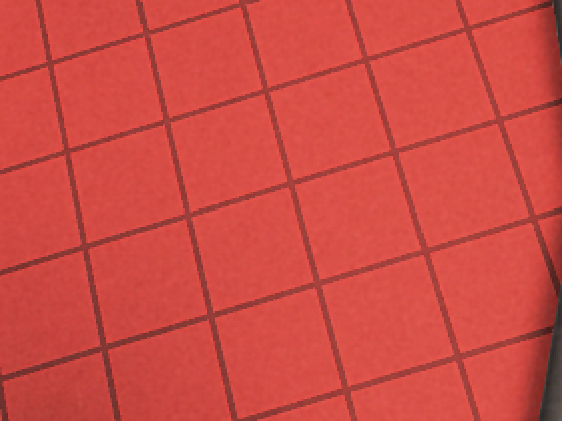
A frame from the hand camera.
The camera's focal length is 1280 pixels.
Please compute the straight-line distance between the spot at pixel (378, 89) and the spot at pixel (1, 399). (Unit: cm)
7 cm
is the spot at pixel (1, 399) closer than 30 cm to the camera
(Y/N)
Y
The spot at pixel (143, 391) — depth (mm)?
171 mm
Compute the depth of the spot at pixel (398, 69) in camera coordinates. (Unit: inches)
7 in
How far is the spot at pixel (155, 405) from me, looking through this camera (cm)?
17 cm
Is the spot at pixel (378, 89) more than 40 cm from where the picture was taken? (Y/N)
N
